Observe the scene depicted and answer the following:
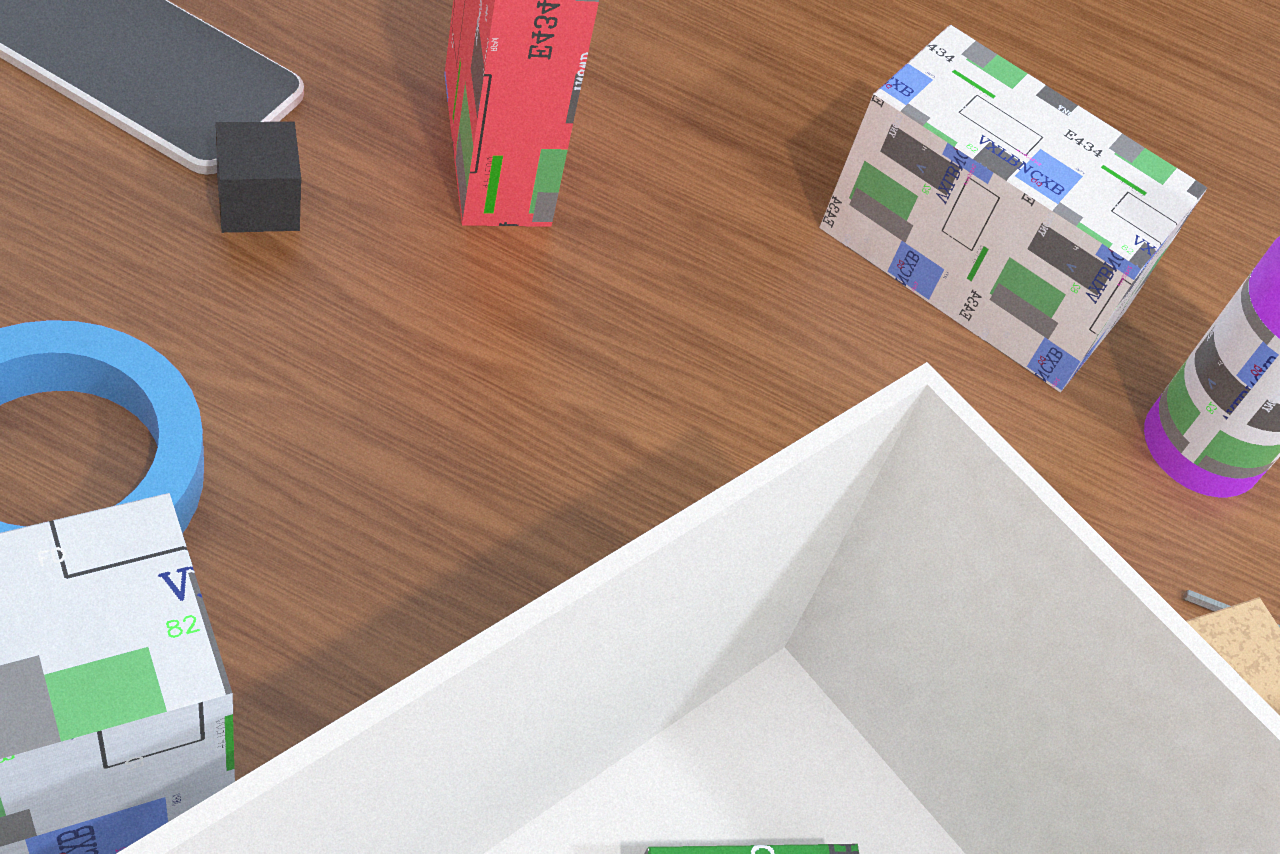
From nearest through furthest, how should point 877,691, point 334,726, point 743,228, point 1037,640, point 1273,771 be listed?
point 334,726 < point 1273,771 < point 1037,640 < point 877,691 < point 743,228

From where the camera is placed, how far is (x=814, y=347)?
2.360ft

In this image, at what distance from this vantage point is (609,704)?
0.524 meters

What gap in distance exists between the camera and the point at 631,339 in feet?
2.306

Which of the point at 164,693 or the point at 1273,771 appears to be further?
the point at 1273,771

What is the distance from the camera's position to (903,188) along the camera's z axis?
28.13 inches

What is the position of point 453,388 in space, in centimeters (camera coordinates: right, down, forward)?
(-7.5, -1.6, 67.1)

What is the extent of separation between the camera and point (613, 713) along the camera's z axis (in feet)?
1.757

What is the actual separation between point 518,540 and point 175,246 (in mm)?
194

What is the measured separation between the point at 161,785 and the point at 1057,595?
0.258 meters

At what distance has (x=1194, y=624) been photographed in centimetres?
59.7

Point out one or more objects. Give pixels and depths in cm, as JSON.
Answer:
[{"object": "block", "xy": [258, 176], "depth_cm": 67.4}]

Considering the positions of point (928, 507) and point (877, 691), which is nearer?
point (928, 507)

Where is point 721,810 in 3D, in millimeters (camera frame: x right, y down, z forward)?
(29, 134, 584)

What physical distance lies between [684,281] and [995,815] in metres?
0.273

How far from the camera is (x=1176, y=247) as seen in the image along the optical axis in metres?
0.798

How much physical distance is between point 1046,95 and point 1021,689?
29.8 cm

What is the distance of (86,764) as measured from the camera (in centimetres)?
41.2
